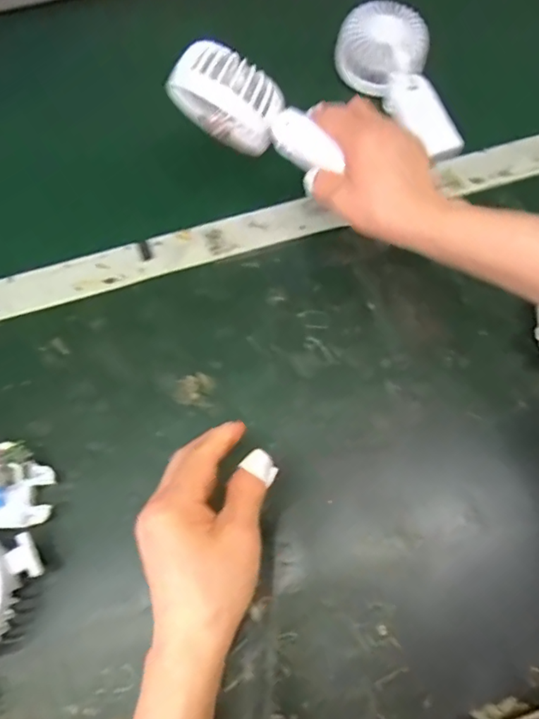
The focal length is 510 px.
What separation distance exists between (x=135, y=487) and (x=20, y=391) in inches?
5.00

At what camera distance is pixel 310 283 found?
0.455 metres

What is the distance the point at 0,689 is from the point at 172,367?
0.248m

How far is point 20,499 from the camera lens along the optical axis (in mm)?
374

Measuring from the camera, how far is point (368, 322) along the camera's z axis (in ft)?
1.421

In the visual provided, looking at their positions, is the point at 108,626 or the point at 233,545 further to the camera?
the point at 108,626

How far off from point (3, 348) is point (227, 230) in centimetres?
21.5

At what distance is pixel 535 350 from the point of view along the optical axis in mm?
411

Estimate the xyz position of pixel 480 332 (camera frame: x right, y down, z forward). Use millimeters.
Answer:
(177, -22, 426)

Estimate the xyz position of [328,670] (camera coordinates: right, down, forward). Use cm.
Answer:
(3.9, 20.5, 33.0)

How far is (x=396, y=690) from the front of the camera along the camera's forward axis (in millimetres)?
327

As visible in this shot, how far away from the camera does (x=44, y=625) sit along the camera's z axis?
0.354 metres

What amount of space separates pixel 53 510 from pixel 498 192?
1.525ft

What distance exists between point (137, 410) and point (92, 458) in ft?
0.161

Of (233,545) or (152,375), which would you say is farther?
(152,375)

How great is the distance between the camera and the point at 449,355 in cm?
41.7

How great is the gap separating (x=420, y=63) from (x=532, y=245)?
1.044 feet

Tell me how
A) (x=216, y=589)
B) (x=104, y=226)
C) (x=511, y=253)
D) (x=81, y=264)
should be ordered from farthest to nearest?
(x=104, y=226)
(x=81, y=264)
(x=511, y=253)
(x=216, y=589)

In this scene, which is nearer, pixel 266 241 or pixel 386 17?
pixel 266 241

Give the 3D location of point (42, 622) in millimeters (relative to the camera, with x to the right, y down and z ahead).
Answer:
(-158, 183, 355)

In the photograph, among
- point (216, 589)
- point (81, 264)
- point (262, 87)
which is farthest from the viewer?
point (81, 264)

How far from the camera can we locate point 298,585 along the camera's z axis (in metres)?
0.352

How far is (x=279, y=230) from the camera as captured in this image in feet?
1.544
